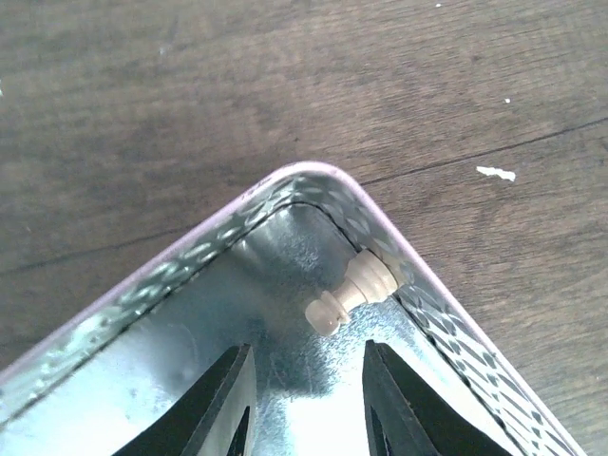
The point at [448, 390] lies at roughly 124 mm from the camera.
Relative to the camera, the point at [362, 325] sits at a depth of 125 mm.
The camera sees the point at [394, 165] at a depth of 135 mm.
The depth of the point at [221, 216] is 79 mm.
